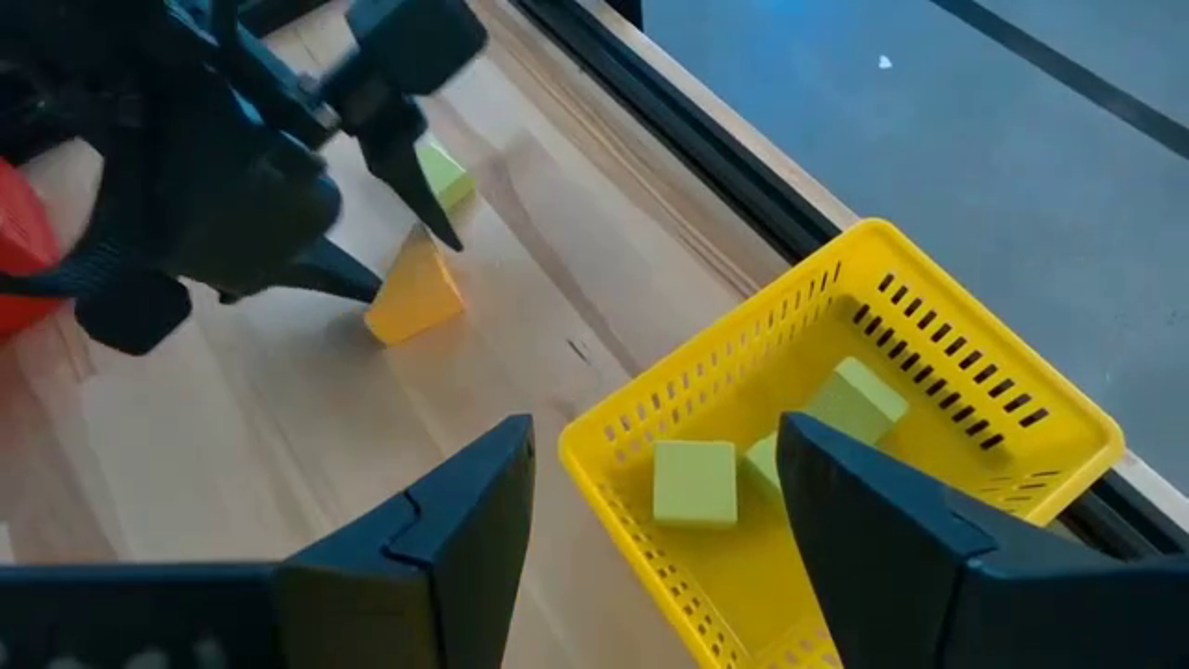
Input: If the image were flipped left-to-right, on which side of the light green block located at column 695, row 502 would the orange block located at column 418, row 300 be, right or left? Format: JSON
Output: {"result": "right"}
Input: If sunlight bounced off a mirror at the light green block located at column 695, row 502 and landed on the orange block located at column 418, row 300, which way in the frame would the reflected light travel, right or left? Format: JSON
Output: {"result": "left"}
